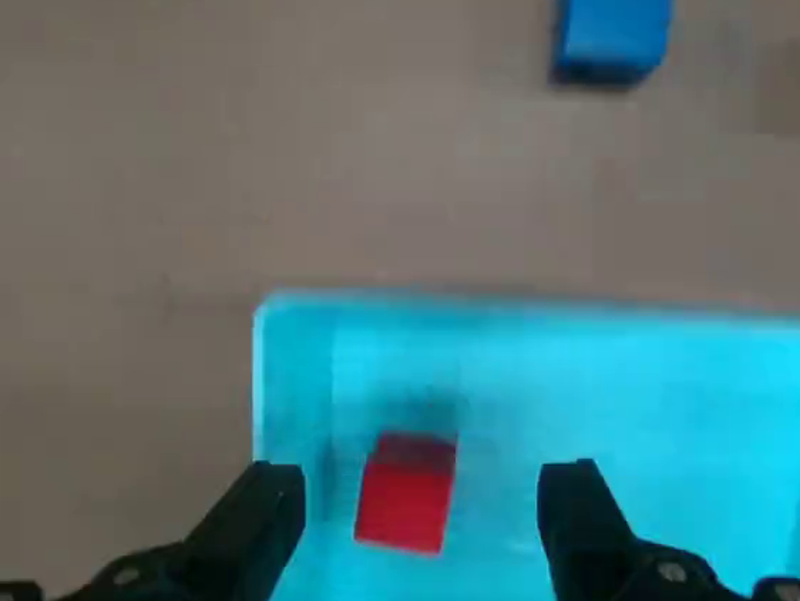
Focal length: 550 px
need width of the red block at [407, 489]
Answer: The red block at [407, 489] is roughly 47 millimeters across.
